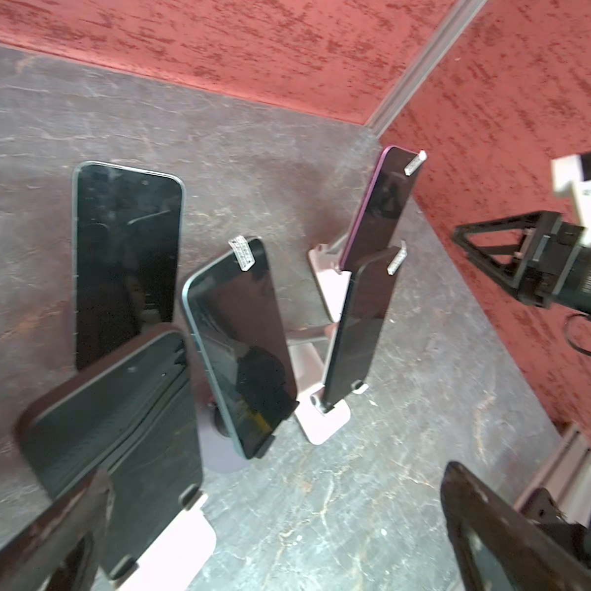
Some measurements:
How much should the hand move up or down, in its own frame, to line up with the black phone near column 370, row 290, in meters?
Down 0.036 m
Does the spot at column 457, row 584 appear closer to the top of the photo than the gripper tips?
Nope
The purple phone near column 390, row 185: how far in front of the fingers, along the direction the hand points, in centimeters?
Approx. 34.1 cm
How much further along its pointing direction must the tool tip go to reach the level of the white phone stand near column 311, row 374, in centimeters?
Approx. 24.6 cm
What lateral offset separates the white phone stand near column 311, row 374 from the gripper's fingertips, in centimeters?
Right 4.4 cm
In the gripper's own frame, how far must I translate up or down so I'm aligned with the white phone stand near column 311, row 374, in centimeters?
Down 16.6 cm
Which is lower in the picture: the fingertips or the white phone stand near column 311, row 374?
The fingertips
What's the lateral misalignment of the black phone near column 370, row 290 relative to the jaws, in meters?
Right 0.082 m
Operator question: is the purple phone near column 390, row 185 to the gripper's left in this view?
Nope
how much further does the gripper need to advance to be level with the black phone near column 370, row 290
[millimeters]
Approx. 190 mm
